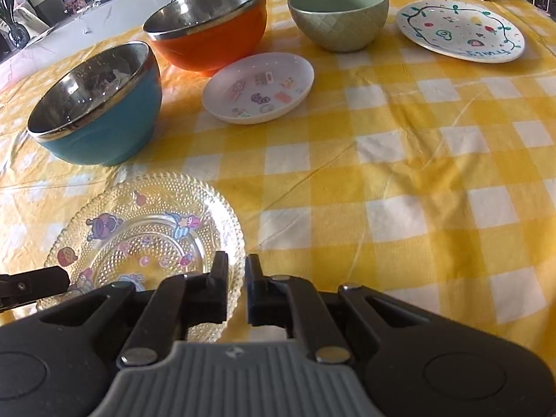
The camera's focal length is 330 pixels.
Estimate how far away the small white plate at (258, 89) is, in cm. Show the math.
Real size ~ 9.3 cm
Edge pixels: (206, 110), (312, 67)
Size in pixels = sqrt((312 - 206)**2 + (110 - 67)**2) = 114 px
Depth = focal length * real size / size in pixels = 330 * 9.3 / 114 = 26.9 cm
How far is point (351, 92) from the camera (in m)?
0.238
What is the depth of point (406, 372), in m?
0.047
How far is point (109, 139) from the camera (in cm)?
22.5
